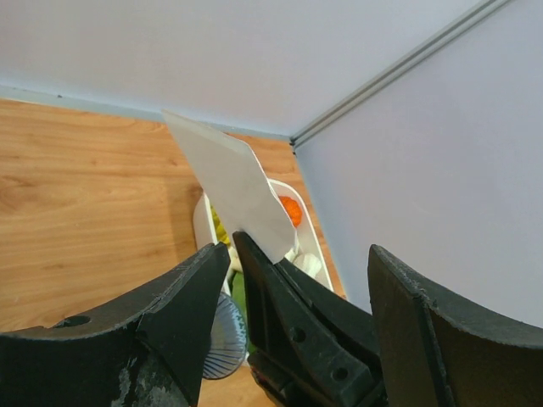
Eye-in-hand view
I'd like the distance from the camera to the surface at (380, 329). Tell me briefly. About 12.0 cm.
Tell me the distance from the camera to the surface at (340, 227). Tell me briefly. Around 102.1 cm.
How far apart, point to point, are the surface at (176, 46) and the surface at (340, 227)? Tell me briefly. Estimated: 62.9 cm.
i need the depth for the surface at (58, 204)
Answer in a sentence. It's 54.8 cm away.
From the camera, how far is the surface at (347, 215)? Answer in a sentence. That's 100.6 cm.
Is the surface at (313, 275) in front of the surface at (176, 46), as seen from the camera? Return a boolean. False
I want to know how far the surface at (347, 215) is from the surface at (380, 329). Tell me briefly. Around 90.4 cm.
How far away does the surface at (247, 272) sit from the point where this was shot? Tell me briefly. About 24.5 cm from the camera.
